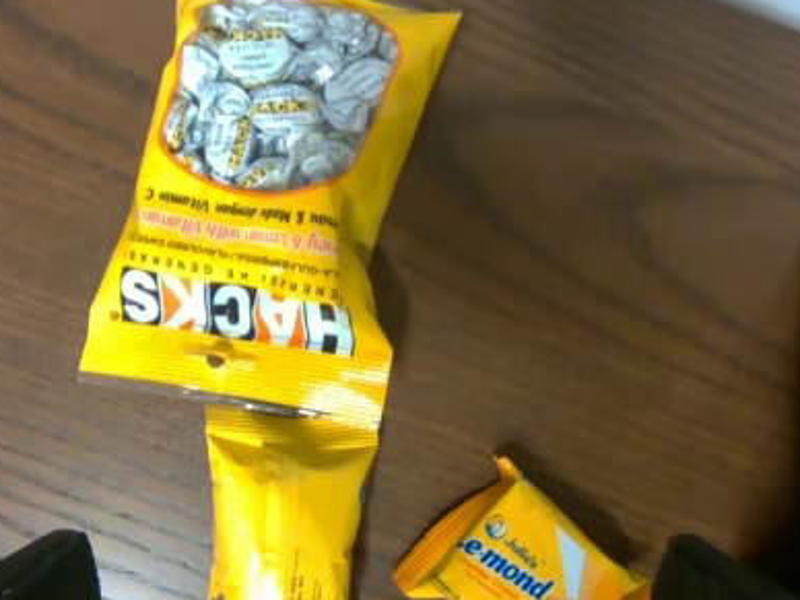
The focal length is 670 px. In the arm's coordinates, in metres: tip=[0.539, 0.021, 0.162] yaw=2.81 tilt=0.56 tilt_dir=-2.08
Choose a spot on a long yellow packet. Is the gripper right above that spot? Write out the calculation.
Long yellow packet: at (289, 462)
Going straight down, the gripper lands at: (322, 463)
Error right in the picture ~ -0.011 m
Error up in the picture ~ 0.001 m
Picture right, in the arm's axes = (cos(yaw), sin(yaw)) = (cos(2.81), sin(2.81)) = (-0.946, 0.326)
Picture up, in the arm's axes = (-sin(yaw), cos(yaw)) = (-0.326, -0.946)
Move = error right * picture right + error up * picture up = -0.011 * (-0.946, 0.326) + 0.001 * (-0.326, -0.946) = (0.010, -0.005) m
Target = tip + move = (0.539, 0.021) + (0.010, -0.005) = (0.549, 0.016) m
Distance to move = sqrt(0.010**2 + (-0.005)**2) = 0.011 m
Lined up (within 0.02 m)? 0.011 < 0.02, so yes
